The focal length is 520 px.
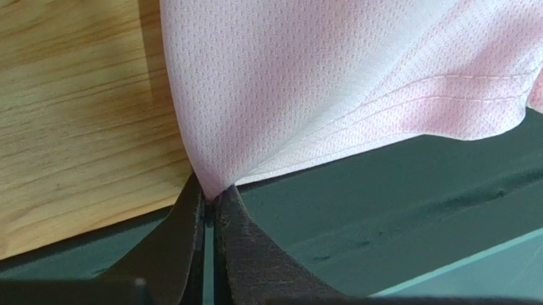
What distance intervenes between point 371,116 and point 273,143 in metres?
0.035

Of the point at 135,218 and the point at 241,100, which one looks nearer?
the point at 241,100

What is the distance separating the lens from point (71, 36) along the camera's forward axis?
0.320 ft

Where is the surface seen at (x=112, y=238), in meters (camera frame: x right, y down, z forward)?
(-0.048, 0.026, 0.151)

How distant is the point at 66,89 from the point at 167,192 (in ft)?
0.165

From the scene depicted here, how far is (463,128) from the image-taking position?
167 millimetres

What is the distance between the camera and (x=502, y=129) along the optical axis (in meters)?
0.170

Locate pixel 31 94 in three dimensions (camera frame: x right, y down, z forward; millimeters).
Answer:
(-51, -12, 104)

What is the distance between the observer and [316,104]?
5.12 inches

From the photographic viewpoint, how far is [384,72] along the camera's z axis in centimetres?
13.5

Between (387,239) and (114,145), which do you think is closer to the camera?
(114,145)

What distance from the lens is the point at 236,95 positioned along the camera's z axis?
0.390 feet

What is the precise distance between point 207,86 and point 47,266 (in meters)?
0.079

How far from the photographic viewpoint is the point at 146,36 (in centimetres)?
10.5

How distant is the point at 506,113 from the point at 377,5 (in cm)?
7.4

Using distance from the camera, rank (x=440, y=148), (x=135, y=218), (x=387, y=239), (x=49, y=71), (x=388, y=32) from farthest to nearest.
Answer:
(x=387, y=239) → (x=440, y=148) → (x=135, y=218) → (x=388, y=32) → (x=49, y=71)

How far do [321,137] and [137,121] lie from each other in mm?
53

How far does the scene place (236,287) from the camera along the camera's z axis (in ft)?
0.239

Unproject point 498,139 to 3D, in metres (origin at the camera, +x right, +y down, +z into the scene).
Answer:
(0.084, -0.005, 0.203)

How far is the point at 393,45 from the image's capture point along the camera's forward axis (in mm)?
127

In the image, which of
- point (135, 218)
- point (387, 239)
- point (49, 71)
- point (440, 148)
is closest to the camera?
point (49, 71)

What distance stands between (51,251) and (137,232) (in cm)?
2.5

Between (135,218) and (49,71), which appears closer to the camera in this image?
(49,71)
